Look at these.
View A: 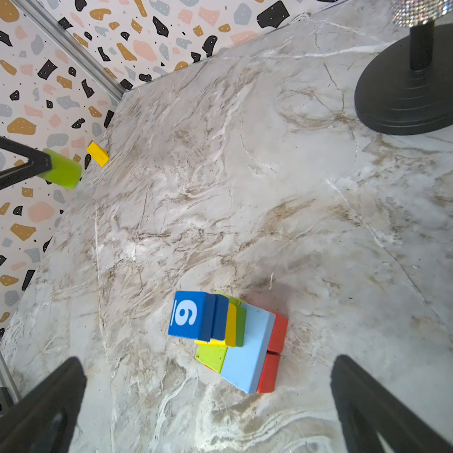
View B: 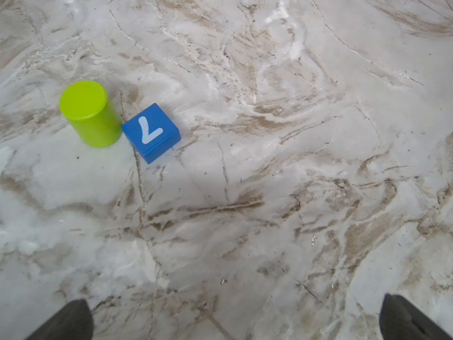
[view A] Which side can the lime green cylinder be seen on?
left
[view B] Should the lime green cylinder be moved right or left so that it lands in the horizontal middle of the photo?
right
